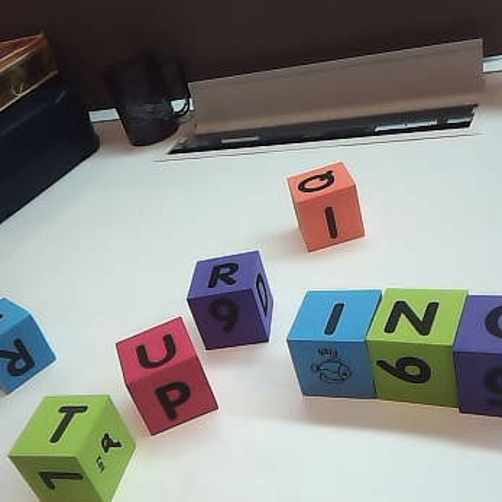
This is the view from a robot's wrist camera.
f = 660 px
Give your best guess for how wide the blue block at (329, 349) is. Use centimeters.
4.8cm.
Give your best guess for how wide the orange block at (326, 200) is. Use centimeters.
5.1cm.
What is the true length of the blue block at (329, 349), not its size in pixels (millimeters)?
69mm.
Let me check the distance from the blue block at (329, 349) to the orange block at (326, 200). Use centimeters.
19.0cm.
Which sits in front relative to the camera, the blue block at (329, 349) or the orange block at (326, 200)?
The blue block.
